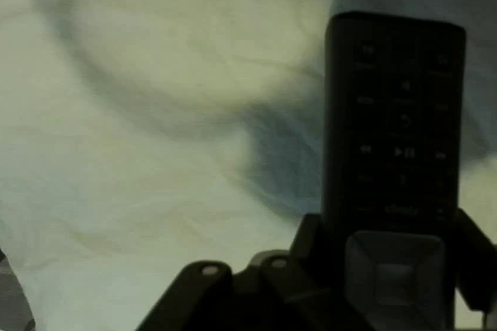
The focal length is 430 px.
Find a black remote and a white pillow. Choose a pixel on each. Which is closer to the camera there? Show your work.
Black remote: at (394, 67), depth ≈ 14.3 cm
White pillow: at (126, 75), depth ≈ 23.1 cm
Compare the depths: 14.3 < 23.1
Answer: black remote
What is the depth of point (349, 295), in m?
0.134
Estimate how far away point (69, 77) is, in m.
0.233
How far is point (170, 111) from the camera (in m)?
0.240
